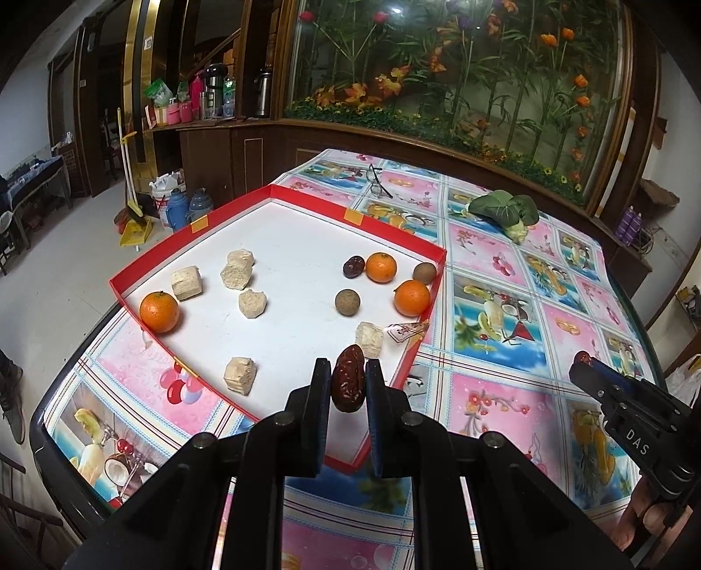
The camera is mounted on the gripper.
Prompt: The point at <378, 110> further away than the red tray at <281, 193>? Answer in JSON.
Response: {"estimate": true}

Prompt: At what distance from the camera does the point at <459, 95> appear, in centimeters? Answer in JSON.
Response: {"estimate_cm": 91.8}

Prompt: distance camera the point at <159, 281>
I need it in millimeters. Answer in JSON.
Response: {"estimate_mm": 218}

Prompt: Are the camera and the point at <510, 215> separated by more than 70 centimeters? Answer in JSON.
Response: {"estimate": false}

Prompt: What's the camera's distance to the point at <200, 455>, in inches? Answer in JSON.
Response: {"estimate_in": 2.2}

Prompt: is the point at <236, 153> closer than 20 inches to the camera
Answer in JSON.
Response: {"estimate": false}

